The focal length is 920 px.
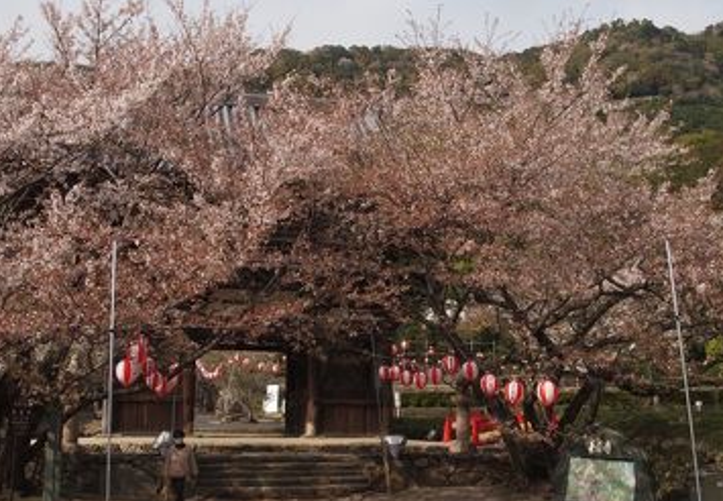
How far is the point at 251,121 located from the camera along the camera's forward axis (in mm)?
18146

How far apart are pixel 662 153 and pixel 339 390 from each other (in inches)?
377

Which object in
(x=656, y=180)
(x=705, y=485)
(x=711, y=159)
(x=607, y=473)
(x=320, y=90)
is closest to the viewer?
(x=705, y=485)

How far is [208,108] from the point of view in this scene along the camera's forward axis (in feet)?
57.5

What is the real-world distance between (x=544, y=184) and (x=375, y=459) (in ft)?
23.4

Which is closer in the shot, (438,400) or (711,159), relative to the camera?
(438,400)

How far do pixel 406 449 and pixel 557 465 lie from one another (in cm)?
423

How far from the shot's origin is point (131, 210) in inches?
624

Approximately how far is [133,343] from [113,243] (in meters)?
1.78

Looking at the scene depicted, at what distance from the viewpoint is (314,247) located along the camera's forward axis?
17273 mm

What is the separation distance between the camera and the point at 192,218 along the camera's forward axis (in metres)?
14.7

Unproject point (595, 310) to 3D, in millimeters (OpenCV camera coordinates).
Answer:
(4524, 1149, 17831)

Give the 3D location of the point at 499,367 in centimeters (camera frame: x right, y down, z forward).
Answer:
(268, 226, 1795)

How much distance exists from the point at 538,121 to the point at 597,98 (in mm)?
2255

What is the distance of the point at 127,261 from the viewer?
1459 cm

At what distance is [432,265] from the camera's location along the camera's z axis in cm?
1760

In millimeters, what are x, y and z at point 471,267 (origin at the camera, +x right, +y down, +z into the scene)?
(2071, 317, 17328)

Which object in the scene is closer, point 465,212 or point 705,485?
point 705,485

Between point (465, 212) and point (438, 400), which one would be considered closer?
point (465, 212)

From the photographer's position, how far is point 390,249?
1816 cm

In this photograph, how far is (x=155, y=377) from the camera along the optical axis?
1417cm

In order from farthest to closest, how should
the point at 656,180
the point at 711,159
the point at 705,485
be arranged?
the point at 711,159 > the point at 656,180 > the point at 705,485

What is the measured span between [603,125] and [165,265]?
419 inches
